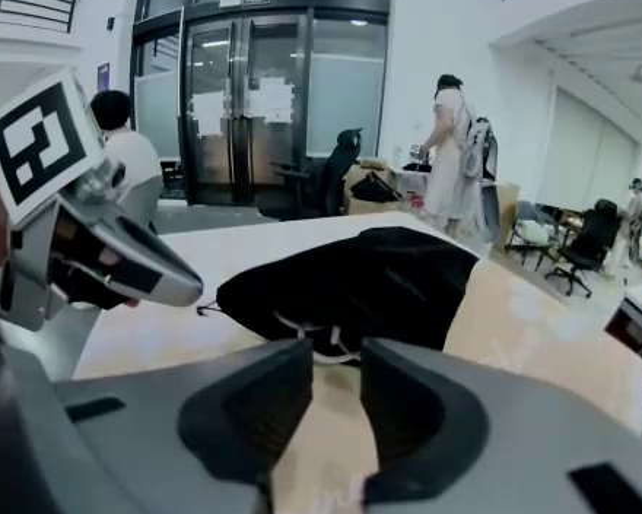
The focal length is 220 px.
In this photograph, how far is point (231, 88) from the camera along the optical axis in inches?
81.92

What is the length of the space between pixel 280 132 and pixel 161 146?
5.634 ft

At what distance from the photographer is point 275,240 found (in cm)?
45.4

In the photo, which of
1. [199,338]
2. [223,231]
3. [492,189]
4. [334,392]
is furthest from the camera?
[492,189]

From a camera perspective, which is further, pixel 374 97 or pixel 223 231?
pixel 374 97

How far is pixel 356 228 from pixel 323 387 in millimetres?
386

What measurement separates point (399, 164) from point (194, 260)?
7.760 ft

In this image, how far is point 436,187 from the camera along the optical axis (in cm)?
139.9

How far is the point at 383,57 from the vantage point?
185.5 cm

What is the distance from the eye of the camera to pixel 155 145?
2427 mm

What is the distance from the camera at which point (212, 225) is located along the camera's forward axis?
2308 millimetres

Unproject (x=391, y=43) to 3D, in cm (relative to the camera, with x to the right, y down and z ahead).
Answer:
(70.2, -219.7, 158.4)

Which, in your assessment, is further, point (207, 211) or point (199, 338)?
point (207, 211)

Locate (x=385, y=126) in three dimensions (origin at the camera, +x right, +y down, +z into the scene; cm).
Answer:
(69.0, -140.0, 205.1)

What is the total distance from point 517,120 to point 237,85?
11.370 feet

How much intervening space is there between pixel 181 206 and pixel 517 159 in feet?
14.901

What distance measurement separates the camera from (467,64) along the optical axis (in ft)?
5.138

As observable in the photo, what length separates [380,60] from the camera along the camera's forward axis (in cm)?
187.5

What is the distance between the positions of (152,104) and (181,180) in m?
1.135

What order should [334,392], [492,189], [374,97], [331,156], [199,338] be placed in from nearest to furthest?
1. [334,392]
2. [199,338]
3. [492,189]
4. [331,156]
5. [374,97]

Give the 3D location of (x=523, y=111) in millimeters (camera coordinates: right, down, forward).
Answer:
(2486, -1729, 1711)

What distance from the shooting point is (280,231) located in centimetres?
49.1

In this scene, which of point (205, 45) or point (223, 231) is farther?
point (205, 45)
